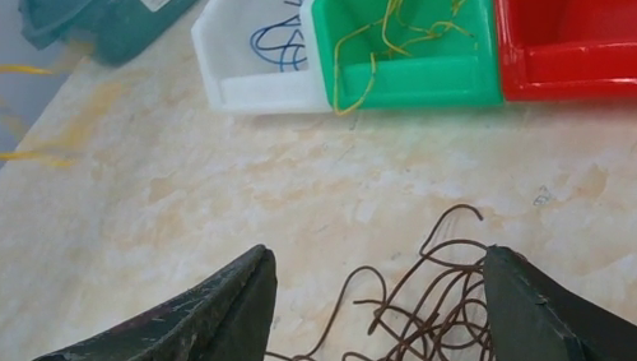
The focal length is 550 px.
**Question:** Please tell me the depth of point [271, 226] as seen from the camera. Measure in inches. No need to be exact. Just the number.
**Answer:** 15

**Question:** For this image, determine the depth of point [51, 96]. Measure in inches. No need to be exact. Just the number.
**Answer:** 31

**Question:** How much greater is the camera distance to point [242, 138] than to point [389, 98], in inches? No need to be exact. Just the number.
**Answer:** 5

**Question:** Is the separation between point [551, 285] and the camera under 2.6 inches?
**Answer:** no

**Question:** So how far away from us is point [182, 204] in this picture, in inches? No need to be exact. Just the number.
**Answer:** 18

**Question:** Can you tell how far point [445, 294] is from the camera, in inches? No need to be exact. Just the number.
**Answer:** 11

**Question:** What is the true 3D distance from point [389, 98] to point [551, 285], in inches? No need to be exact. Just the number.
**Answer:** 9

